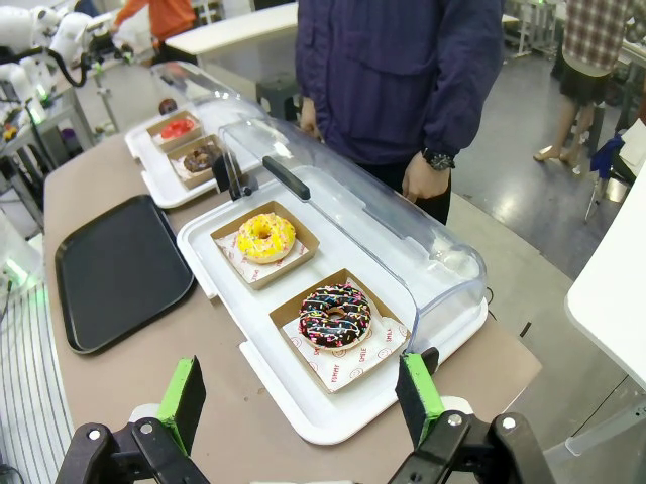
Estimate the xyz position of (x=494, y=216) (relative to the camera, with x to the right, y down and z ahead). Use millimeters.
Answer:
(895, -173, 1767)

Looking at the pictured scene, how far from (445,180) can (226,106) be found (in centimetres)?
47.2

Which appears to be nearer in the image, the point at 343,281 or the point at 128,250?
the point at 343,281

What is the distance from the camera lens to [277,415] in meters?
0.415

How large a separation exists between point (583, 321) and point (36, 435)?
1.044 metres

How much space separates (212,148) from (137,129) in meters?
0.353

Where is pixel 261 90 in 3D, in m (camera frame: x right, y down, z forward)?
(-0.454, -1.174, 2.494)

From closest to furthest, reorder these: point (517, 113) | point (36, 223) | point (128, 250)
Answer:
point (128, 250) → point (36, 223) → point (517, 113)

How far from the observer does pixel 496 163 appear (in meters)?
2.072

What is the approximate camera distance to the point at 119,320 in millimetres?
525

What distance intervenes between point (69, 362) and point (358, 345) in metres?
0.466

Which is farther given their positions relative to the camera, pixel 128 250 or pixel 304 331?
pixel 128 250

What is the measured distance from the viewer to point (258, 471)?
0.369 metres

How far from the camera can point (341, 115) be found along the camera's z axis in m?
0.729

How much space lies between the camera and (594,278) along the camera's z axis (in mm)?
499

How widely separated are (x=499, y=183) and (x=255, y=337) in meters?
1.909

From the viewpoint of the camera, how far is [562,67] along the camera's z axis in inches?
70.51

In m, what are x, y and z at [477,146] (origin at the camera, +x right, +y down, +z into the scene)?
(1.027, -0.682, 2.213)

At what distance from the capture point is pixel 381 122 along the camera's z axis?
701 millimetres

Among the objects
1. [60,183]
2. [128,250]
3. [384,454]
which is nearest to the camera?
[384,454]

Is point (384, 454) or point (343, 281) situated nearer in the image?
point (384, 454)

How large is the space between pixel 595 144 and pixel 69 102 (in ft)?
11.982

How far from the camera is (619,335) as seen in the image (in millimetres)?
423
